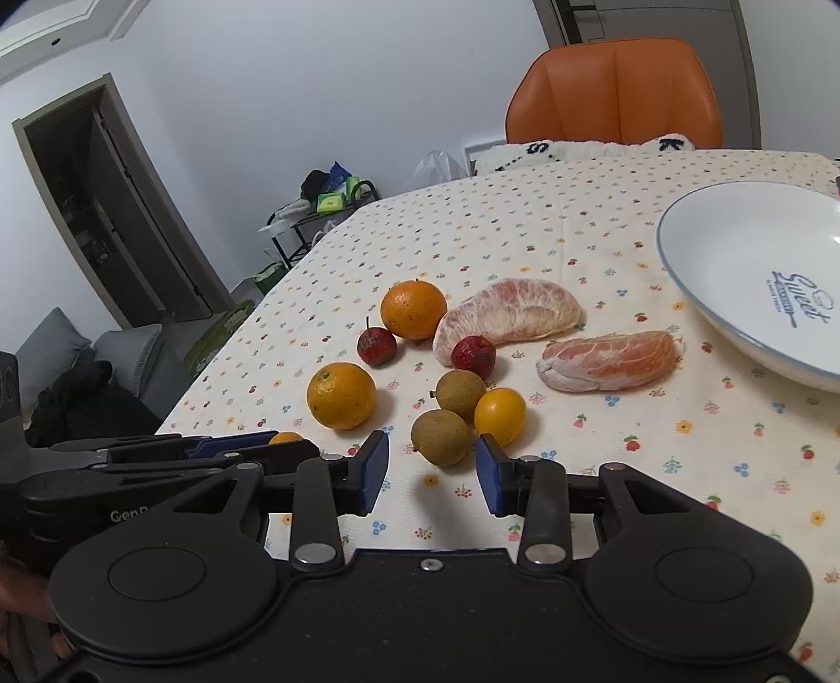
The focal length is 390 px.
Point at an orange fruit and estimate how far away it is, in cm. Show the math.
Position in the image: (412, 309)
Endpoints: (397, 336), (426, 282)
Apparent size = √((426 − 397)² + (336 − 282)²) = 61 px
True size ≈ 3.9 cm
Distance from the camera = focal length × true size / apparent size = 390 × 3.9 / 61 = 24.9 cm
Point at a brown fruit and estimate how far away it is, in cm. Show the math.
Position in the image: (439, 432)
Endpoints: (420, 415), (462, 458)
Apparent size = √((462 − 420)² + (458 − 415)²) = 60 px
True size ≈ 2.7 cm
Distance from the camera = focal length × true size / apparent size = 390 × 2.7 / 60 = 17.6 cm
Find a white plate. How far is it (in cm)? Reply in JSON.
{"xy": [751, 252], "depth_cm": 19.5}
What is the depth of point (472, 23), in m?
1.192
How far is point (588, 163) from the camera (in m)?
0.420
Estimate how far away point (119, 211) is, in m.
2.150
